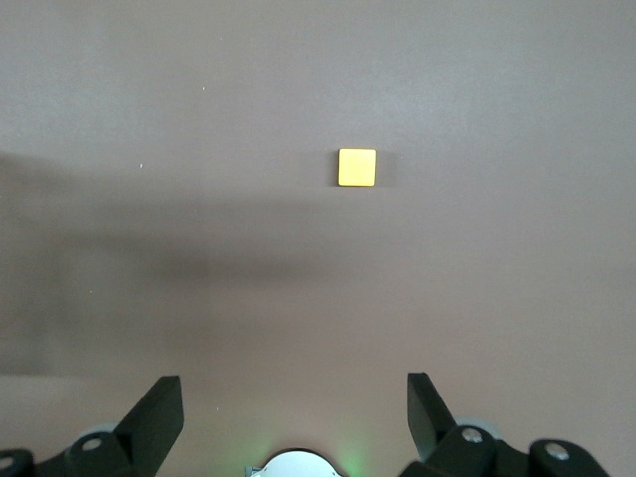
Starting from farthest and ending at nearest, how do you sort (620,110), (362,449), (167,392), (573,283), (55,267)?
(362,449)
(55,267)
(573,283)
(620,110)
(167,392)

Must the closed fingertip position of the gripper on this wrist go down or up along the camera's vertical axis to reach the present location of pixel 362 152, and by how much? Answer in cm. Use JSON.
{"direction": "up", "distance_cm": 18.2}

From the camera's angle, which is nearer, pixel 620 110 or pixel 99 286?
pixel 620 110

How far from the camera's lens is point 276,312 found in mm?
642

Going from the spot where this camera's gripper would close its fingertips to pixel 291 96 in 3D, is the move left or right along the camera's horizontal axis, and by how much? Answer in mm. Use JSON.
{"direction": "left", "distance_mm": 31}

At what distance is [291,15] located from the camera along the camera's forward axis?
53.4 cm

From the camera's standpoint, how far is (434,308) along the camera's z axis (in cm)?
62.5

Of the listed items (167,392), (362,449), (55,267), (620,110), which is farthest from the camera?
(362,449)

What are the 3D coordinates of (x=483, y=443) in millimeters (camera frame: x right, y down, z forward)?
(43, 53, 100)

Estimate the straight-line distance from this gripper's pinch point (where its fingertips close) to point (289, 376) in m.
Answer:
0.54

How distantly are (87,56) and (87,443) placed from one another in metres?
0.63

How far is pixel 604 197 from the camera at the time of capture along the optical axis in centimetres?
56.7

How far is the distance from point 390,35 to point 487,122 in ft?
0.61

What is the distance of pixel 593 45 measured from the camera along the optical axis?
0.52 m

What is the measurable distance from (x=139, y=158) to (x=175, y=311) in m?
0.26

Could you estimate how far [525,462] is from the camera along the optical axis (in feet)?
0.32

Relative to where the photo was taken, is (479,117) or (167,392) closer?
(167,392)

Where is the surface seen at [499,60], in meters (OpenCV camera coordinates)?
(0.249, -0.251, 0.532)

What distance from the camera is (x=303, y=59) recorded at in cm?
54.7

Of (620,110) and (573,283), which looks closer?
(620,110)

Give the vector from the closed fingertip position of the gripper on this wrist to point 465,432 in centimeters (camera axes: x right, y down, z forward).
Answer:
(5.1, -0.7, -5.9)

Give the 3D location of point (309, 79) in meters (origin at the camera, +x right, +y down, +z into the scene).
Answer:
(-0.016, -0.231, 0.553)

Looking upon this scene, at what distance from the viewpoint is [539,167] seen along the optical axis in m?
0.56

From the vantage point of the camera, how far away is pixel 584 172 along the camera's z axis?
0.56 m

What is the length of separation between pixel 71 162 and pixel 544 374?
0.85 m

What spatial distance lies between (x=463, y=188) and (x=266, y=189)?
29.8 centimetres

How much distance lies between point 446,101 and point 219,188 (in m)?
0.36
